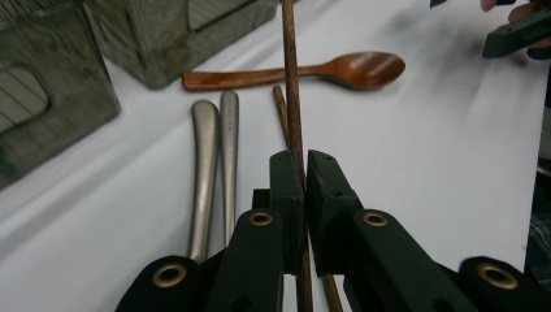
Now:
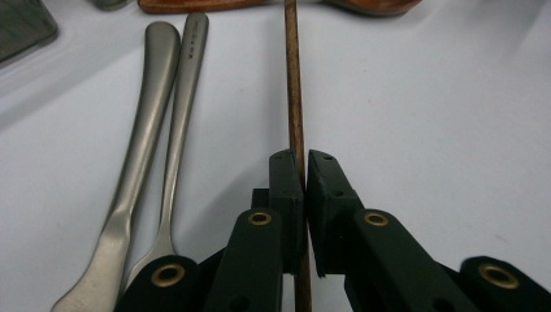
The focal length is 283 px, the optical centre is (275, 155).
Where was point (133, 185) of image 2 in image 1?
[200, 236]
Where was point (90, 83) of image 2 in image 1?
[151, 152]
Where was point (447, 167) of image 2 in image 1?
[429, 208]
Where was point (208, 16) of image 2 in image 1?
[237, 93]
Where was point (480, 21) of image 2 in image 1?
[439, 91]
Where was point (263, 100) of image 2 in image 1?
hidden
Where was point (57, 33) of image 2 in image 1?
[120, 110]
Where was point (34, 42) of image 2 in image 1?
[104, 120]
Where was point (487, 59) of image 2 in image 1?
[448, 121]
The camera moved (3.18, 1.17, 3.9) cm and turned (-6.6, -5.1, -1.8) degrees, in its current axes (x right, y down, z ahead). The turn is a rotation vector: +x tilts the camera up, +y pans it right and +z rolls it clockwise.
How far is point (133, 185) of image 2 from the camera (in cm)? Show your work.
Match in image 1: (200, 236)
Lens distortion: small
With the camera's turn undone = (200, 236) rotated by (6.6, 5.1, 1.8) degrees = (226, 199)
Shift in x = 226 - 133 = 93 px
Pixels from centre = 226 - 275 = -49 px
Depth = (focal length · move right - pixels from centre · move ahead) / shift = (283 · 3.18 - (-49) · 3.9) / 93 = (899.94 - (-191.1)) / 93 = 1091.04 / 93 = 11.7 cm
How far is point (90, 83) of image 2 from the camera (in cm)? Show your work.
Match in image 1: (151, 152)
Lens distortion: small
With the camera's turn undone = (151, 152) rotated by (6.6, 5.1, 1.8) degrees = (180, 116)
Shift in x = 180 - 90 = 90 px
Pixels from centre = 180 - 275 = -95 px
Depth = (focal length · move right - pixels from centre · move ahead) / shift = (283 · 3.18 - (-95) · 3.9) / 90 = (899.94 - (-370.5)) / 90 = 1270.44 / 90 = 14.1 cm
